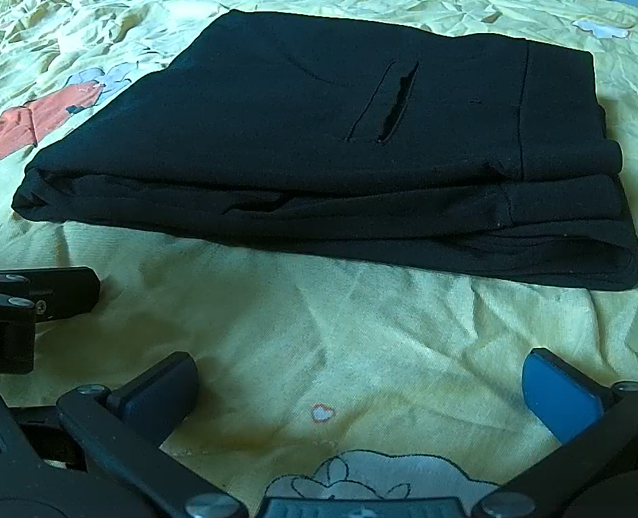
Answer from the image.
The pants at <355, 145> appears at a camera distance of 0.207 meters.
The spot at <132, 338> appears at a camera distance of 0.162 meters.
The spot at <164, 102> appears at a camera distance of 0.254 meters.
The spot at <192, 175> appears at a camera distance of 0.197 meters.
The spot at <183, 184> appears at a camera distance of 0.201 meters.
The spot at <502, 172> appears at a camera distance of 0.178 meters.
